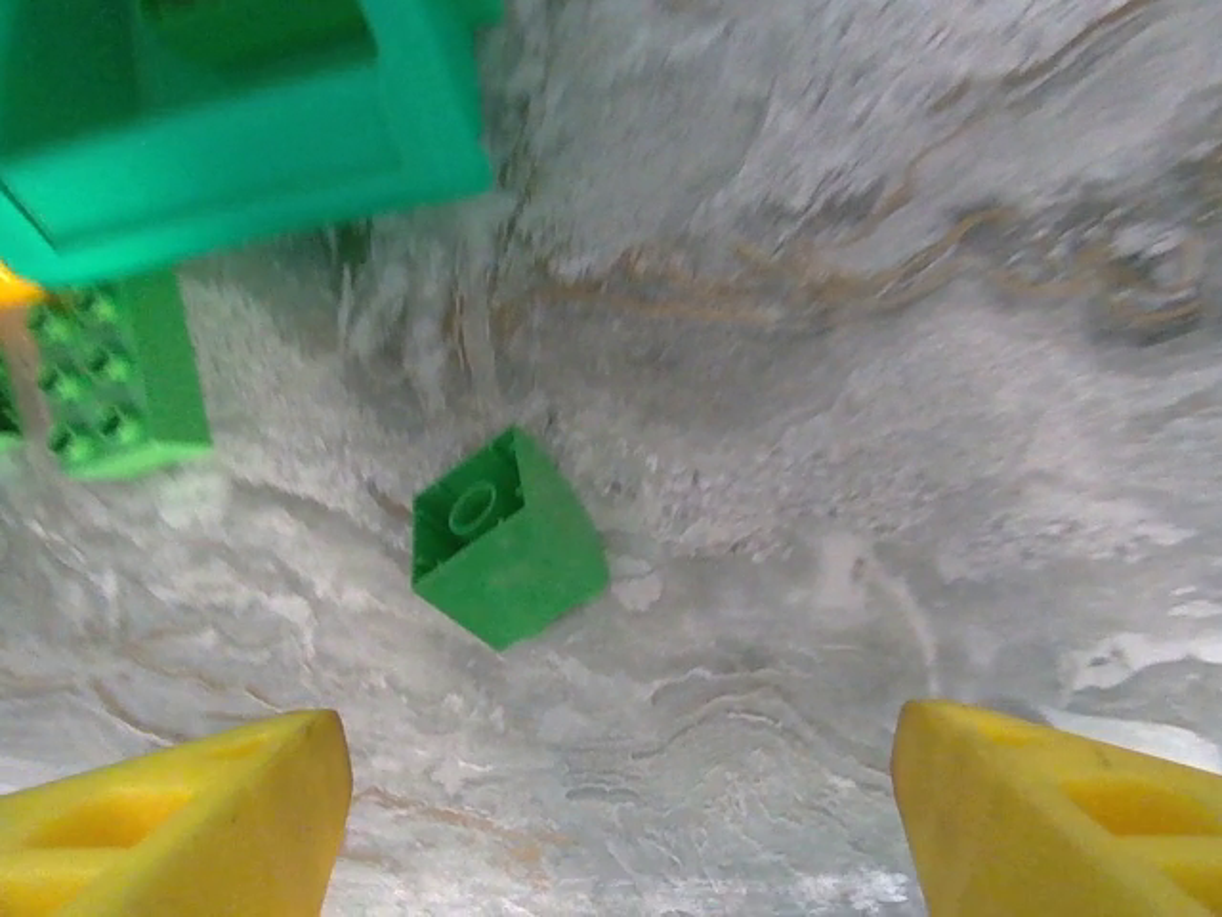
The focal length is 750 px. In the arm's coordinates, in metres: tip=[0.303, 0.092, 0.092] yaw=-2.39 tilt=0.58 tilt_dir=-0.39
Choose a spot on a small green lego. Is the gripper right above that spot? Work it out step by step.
Small green lego: pixel (506, 541)
Spot straight below the gripper: (710, 640)
Offset right in the picture ≈ -0.035 m
Offset up in the picture ≈ 0.024 m
Picture right, in the arm's axes = (cos(yaw), sin(yaw)) = (cos(-2.39), sin(-2.39)) = (-0.731, -0.683)
Picture up, in the arm's axes = (-sin(yaw), cos(yaw)) = (0.683, -0.731)
Move = offset right × picture right + offset up × picture up = -0.035 × (-0.731, -0.683) + 0.024 × (0.683, -0.731) = (0.042, 0.006) m
Goal = tip + move = (0.303, 0.092) + (0.042, 0.006) = (0.345, 0.098) m
Distance to move = √(0.042² + 0.006²) = 0.042 m
Lined up (within 0.02 m)? 0.042 ≥ 0.02, so no
